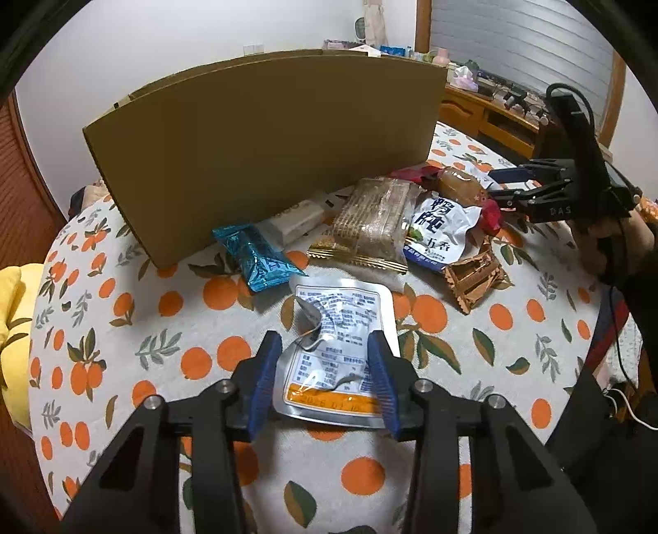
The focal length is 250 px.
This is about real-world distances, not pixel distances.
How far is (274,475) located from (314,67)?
226mm

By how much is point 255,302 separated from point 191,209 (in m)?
0.08

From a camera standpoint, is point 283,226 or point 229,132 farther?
point 283,226

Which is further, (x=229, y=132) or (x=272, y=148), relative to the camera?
(x=272, y=148)

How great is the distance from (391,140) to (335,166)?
0.219ft

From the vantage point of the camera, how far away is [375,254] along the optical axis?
0.506 feet

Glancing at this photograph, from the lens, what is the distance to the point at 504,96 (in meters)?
0.88

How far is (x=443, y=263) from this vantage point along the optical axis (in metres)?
0.15

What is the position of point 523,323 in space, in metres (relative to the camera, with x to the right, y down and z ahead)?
(0.140, 0.036, 0.138)

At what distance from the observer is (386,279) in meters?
0.16

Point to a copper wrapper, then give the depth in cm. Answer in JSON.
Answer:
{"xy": [473, 277], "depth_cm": 14.4}

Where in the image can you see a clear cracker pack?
(372, 224)

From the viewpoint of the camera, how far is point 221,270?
0.538ft

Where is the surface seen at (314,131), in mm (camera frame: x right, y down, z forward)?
(-9, -100, 159)

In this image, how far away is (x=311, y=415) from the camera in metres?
0.10

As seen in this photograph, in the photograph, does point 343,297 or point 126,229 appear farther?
point 126,229

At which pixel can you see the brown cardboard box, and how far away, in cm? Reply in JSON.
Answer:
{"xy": [263, 152], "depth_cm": 15.0}

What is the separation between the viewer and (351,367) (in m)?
0.12

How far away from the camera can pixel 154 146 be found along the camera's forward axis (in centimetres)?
10.2

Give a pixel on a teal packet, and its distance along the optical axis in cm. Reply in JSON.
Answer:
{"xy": [257, 257], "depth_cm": 15.2}

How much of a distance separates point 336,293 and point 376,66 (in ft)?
0.55
